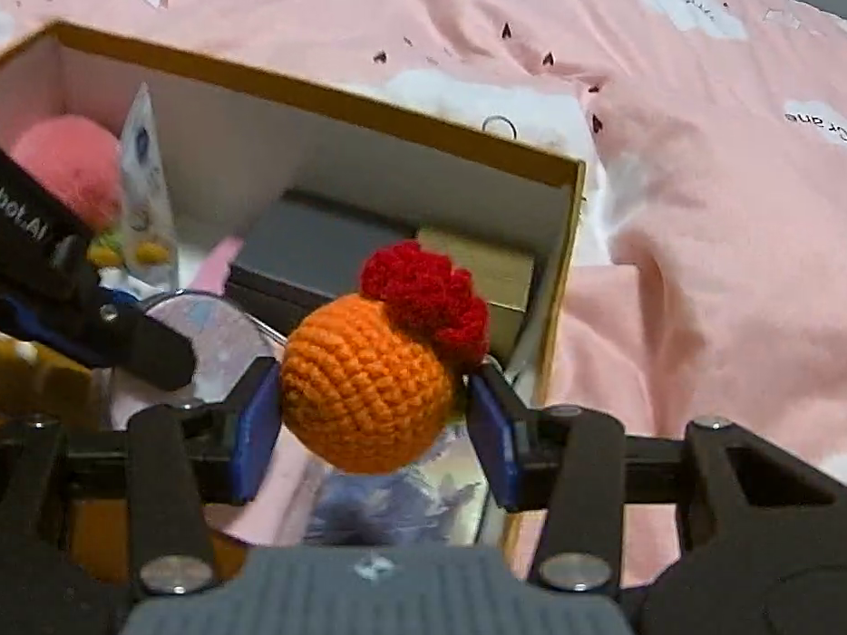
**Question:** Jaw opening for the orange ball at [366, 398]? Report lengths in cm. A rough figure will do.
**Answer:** about 4 centimeters

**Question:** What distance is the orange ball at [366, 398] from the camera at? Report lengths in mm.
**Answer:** about 130 millimeters

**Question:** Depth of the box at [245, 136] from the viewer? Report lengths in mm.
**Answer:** about 343 millimeters

